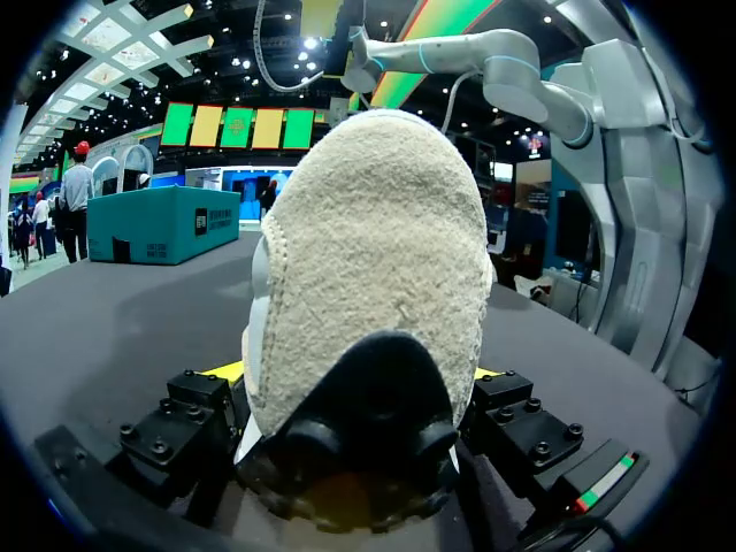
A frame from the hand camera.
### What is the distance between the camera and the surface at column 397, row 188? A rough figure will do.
approx. 61 millimetres

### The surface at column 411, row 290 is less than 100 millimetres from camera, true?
yep

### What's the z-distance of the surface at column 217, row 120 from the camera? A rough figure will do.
approx. 3998 millimetres

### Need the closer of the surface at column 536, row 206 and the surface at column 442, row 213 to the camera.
the surface at column 442, row 213

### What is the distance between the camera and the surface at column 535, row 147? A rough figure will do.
approx. 3310 millimetres

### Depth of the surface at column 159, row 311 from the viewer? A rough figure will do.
approx. 183 millimetres

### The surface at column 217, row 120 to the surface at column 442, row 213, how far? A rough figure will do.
approx. 6204 millimetres

